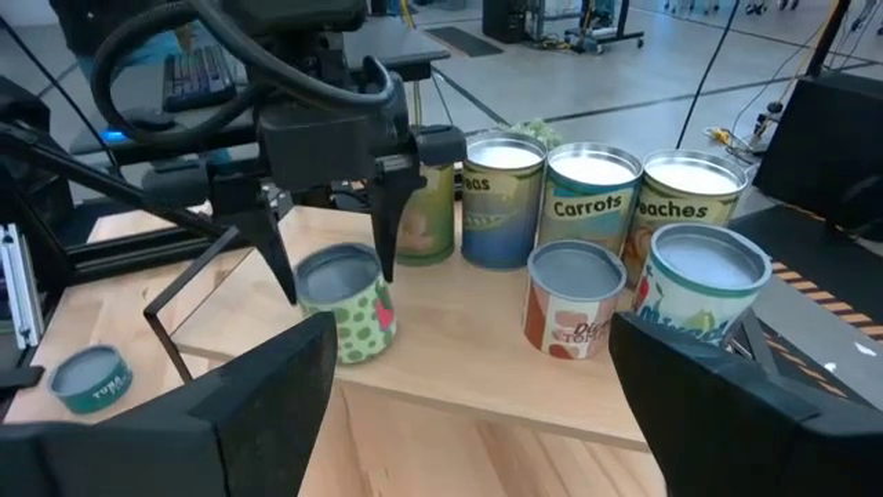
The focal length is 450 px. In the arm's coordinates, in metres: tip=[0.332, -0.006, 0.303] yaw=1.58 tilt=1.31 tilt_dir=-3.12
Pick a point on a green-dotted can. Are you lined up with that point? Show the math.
Green-dotted can: pixel (338, 275)
Spot straight below the gripper: below the picture
Gap right in the picture: about -0.085 m
Gap up in the picture: about 0.161 m
Picture right, in the arm's axes = (cos(yaw), sin(yaw)) = (cos(1.58), sin(1.58)) = (-0.009, 1.000)
Picture up, in the arm's axes = (-sin(yaw), cos(yaw)) = (-1.000, -0.009)
Move = gap right * picture right + gap up * picture up = -0.085 * (-0.009, 1.000) + 0.161 * (-1.000, -0.009) = (-0.160, -0.086) m
Target = tip + move = (0.332, -0.006) + (-0.160, -0.086) = (0.172, -0.092) m
Distance to move = sqrt((-0.160)^2 + (-0.086)^2) = 0.182 m
Lined up (within 0.02 m)? 0.182 >= 0.02, so no
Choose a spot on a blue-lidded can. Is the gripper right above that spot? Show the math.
Blue-lidded can: pixel (593, 177)
Spot straight below the gripper: below the picture
Gap right in the picture: about 0.096 m
Gap up in the picture: about 0.210 m
Picture right, in the arm's axes = (cos(yaw), sin(yaw)) = (cos(1.58), sin(1.58)) = (-0.009, 1.000)
Picture up, in the arm's axes = (-sin(yaw), cos(yaw)) = (-1.000, -0.009)
Move = gap right * picture right + gap up * picture up = 0.096 * (-0.009, 1.000) + 0.210 * (-1.000, -0.009) = (-0.211, 0.094) m
Target = tip + move = (0.332, -0.006) + (-0.211, 0.094) = (0.121, 0.088) m
Distance to move = sqrt((-0.211)^2 + 0.094^2) = 0.231 m
Lined up (within 0.02 m)? 0.231 >= 0.02, so no
